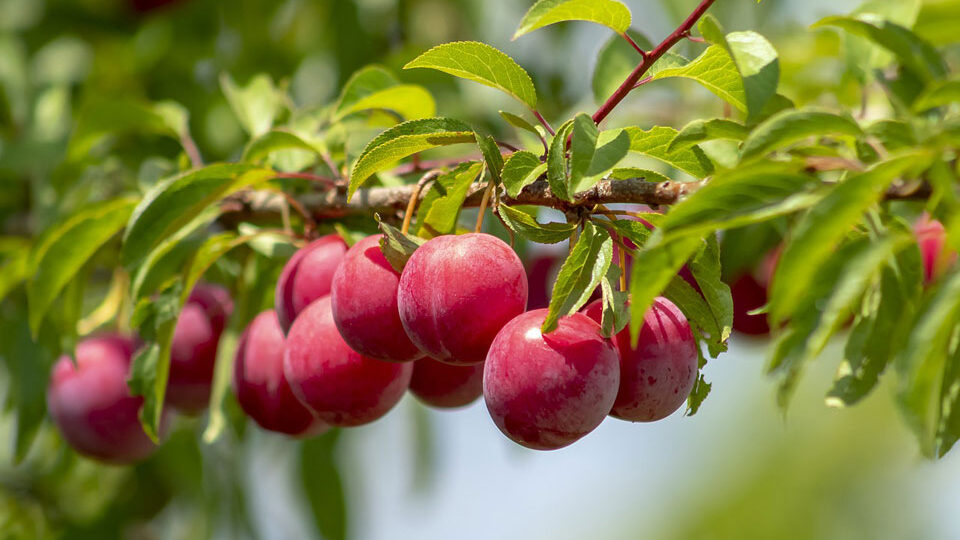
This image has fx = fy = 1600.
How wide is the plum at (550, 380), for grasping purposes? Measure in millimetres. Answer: The real width of the plum at (550, 380) is roughly 41 millimetres.
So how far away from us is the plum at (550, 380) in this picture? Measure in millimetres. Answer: From the viewpoint of this photo, the plum at (550, 380) is 480 millimetres away.
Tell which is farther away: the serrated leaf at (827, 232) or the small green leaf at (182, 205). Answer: In this photo, of the serrated leaf at (827, 232) and the small green leaf at (182, 205), the more distant one is the small green leaf.
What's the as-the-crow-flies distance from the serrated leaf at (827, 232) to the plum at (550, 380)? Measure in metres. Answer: The direct distance between the serrated leaf at (827, 232) and the plum at (550, 380) works out to 0.100 metres.
